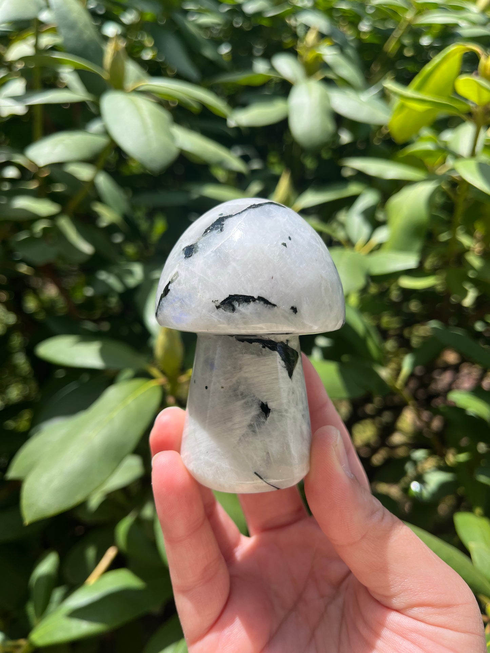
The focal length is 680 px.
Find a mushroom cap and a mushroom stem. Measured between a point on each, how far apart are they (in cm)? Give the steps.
Mushroom cap: at (251, 274), depth ~ 19.8 cm
Mushroom stem: at (248, 414), depth ~ 21.7 cm
Gap across the image ~ 4.3 cm
Depth gap = 21.7 - 19.8 = 1.9 cm
Total distance = sqrt(gap across the image**2 + depth gap**2) = sqrt(4.3**2 + 1.9**2) = 4.7 cm
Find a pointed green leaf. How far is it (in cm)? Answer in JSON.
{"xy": [100, 608], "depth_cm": 26.3}
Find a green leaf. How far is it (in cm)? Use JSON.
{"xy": [90, 448], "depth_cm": 24.2}
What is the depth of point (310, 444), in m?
0.23
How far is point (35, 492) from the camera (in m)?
0.23
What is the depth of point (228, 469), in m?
0.22
